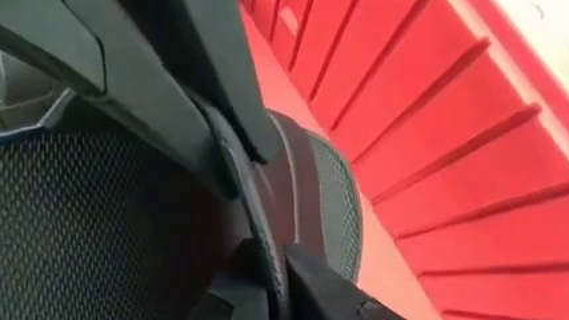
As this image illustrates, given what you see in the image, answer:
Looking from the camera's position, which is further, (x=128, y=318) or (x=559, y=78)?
(x=559, y=78)

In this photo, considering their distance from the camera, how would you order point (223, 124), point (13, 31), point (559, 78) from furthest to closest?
1. point (559, 78)
2. point (223, 124)
3. point (13, 31)

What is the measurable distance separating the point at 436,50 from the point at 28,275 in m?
0.185

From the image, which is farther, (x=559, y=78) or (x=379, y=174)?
(x=379, y=174)

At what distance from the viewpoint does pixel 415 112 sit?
0.242 meters

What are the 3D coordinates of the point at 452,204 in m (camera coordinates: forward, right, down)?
(0.252, 0.093, 0.025)

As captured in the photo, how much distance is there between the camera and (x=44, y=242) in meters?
0.108

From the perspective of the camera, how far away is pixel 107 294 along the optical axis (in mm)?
118

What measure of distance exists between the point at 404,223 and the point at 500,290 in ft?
0.249

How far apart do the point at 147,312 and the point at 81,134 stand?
2.23 inches

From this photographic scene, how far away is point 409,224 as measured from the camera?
30.6 cm

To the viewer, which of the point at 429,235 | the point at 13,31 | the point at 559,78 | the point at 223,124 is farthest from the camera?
the point at 429,235

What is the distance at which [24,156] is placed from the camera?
0.103 m

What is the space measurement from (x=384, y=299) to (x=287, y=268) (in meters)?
0.258

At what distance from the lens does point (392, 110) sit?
0.260 metres

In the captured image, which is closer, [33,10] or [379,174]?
[33,10]

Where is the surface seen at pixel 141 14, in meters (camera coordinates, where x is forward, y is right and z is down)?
(0.090, -0.030, -0.031)

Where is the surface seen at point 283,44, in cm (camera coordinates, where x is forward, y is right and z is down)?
(34.6, -0.2, -9.0)

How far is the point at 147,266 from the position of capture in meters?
0.124

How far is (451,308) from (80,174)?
0.280 meters

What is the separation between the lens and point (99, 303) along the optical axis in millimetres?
117

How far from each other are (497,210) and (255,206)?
17.5cm

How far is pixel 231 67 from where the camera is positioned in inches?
3.71
